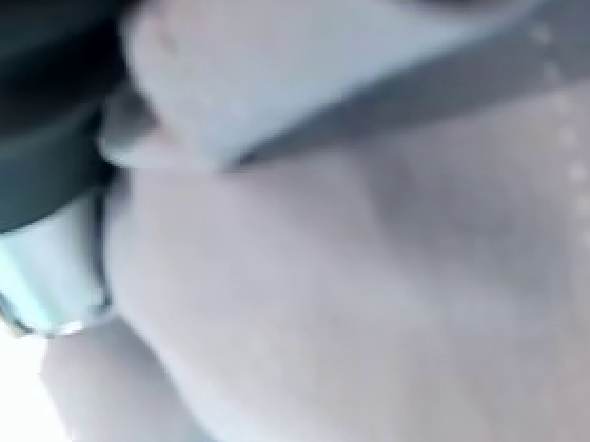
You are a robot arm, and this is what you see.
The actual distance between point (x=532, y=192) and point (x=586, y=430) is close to 0.031 meters.
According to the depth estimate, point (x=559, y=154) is 0.075 meters from the camera.
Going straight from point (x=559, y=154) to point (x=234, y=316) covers 0.042 meters.
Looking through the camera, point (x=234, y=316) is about 0.080 meters away.
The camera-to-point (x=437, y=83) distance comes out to 0.073 meters.
